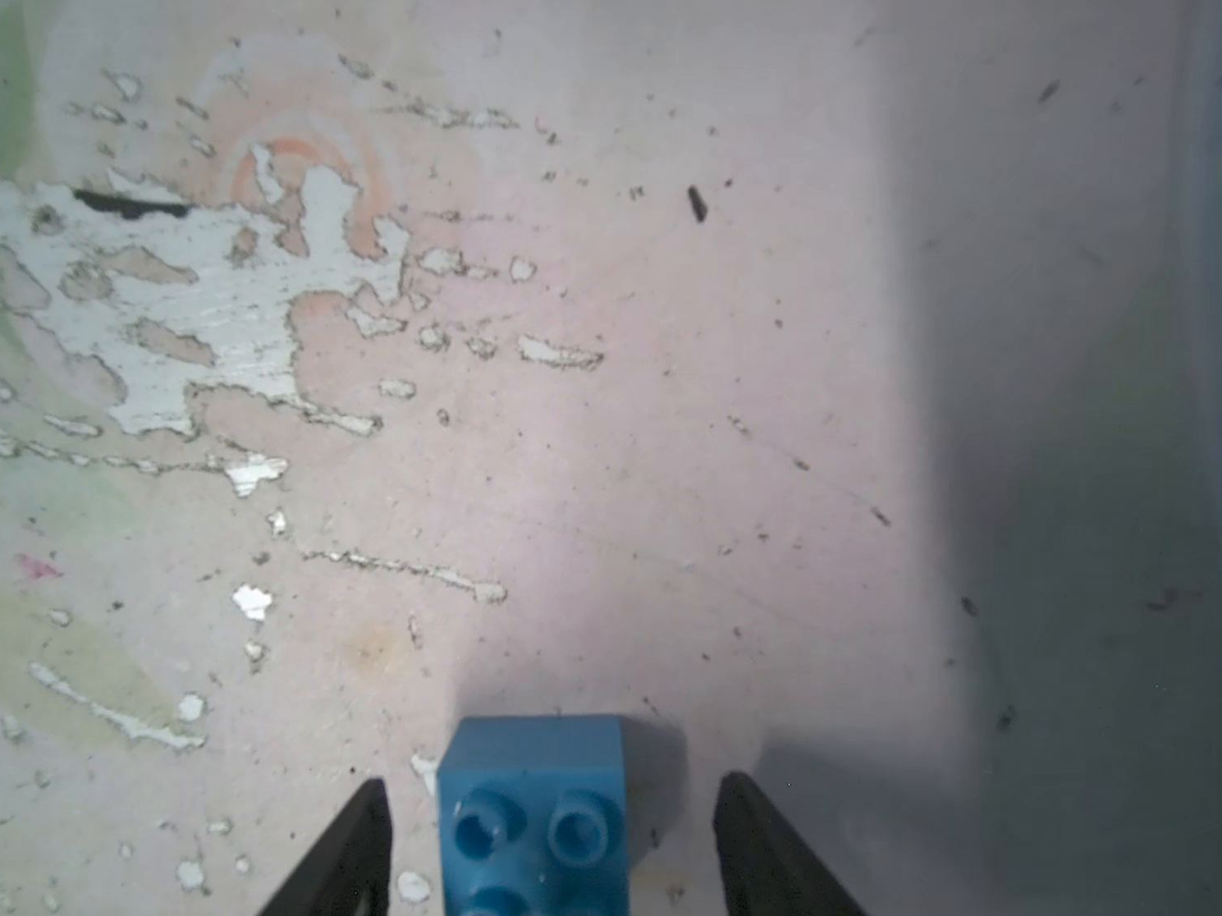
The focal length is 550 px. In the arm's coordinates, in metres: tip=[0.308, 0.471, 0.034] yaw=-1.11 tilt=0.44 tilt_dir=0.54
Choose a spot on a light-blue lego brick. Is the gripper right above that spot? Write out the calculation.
Light-blue lego brick: at (535, 834)
Where the gripper would land: (546, 798)
Error right in the image: about -0.001 m
Error up in the image: about -0.003 m
Image right, in the arm's axes = (cos(yaw), sin(yaw)) = (cos(-1.11), sin(-1.11)) = (0.445, -0.896)
Image up, in the arm's axes = (-sin(yaw), cos(yaw)) = (0.896, 0.445)
Move = error right * image right + error up * image up = -0.001 * (0.445, -0.896) + (-0.003) * (0.896, 0.445) = (-0.003, 0.000) m
Target = tip + move = (0.308, 0.471) + (-0.003, 0.000) = (0.305, 0.471) m
Length of the move = sqrt((-0.003)^2 + 0.000^2) = 0.003 m
Lined up (within 0.02 m)? 0.003 < 0.02, so yes
